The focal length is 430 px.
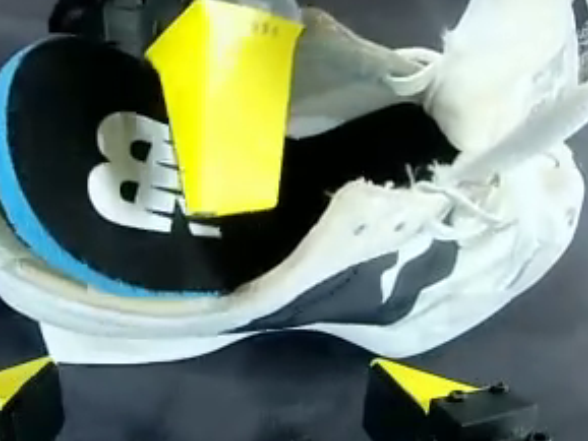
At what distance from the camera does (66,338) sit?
0.160 metres

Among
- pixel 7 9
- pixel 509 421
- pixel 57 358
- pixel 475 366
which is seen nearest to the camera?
pixel 509 421

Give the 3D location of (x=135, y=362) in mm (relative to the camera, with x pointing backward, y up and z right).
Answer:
(-174, -65, -69)

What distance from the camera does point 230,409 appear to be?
0.176m

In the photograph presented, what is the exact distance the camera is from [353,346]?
0.644 feet

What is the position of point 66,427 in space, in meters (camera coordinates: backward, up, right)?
(-0.157, -0.096, -0.098)

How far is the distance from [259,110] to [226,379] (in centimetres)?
13.5

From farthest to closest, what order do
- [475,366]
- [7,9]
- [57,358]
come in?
[7,9]
[475,366]
[57,358]

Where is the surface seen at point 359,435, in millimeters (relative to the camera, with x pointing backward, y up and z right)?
(-180, -99, 34)

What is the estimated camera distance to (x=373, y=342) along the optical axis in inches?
7.06

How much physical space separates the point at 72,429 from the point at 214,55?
6.73 inches

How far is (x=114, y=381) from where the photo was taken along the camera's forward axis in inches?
6.70

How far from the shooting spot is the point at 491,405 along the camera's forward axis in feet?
0.270

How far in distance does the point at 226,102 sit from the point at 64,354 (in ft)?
0.482

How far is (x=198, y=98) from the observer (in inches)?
3.14

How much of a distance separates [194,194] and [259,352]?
4.80 inches

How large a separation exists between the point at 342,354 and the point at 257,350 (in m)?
0.040

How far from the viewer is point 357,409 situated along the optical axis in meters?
0.185

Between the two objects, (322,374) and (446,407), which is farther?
(322,374)

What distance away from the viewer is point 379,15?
293 mm

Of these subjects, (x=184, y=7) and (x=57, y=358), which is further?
(x=57, y=358)

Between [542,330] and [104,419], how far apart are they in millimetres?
238

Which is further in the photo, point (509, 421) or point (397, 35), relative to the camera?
point (397, 35)
